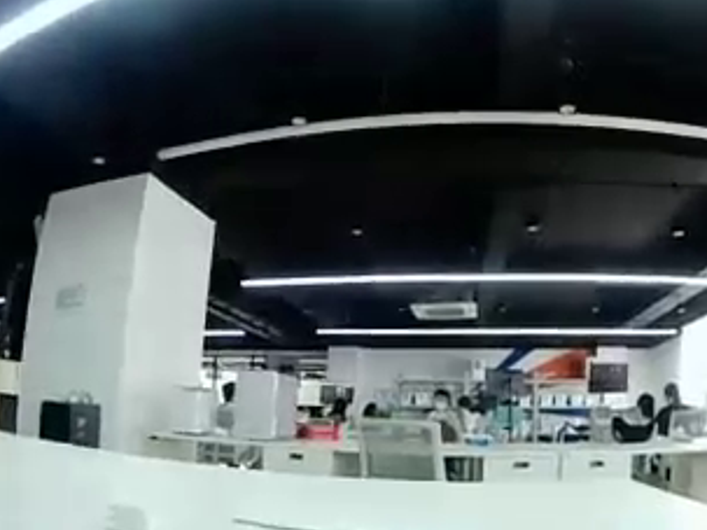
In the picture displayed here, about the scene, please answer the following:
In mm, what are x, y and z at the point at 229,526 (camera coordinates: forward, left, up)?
(567, 161, -339)

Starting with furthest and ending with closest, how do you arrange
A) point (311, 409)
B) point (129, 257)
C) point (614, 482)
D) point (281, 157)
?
point (311, 409)
point (281, 157)
point (129, 257)
point (614, 482)

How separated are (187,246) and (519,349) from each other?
4.12 metres

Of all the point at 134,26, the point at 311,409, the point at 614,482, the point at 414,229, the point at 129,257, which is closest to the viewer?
the point at 614,482

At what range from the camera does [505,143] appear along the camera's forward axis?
10.929ft

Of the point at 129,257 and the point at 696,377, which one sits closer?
the point at 129,257

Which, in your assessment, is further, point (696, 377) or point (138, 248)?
point (696, 377)

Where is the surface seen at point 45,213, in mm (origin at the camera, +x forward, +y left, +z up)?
(3965, 2845, 583)

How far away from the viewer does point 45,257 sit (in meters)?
3.39

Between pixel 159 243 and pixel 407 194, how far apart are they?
6.633 feet

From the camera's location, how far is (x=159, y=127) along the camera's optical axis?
3.19m

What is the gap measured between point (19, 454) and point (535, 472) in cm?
225.5

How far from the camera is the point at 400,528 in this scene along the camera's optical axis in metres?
0.60

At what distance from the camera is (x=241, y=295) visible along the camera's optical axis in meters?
5.56

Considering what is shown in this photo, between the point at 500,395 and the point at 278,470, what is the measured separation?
12.543ft

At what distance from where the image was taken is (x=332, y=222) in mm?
4579

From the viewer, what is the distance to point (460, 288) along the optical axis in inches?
217.79

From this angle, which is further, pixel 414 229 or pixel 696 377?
pixel 696 377

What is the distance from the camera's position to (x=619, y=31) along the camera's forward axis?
7.409 feet

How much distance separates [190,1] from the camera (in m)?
2.26

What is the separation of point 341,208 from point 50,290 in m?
2.54

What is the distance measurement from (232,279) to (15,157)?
2.79 meters

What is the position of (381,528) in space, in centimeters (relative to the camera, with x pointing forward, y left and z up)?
(60.8, -4.3, -35.9)
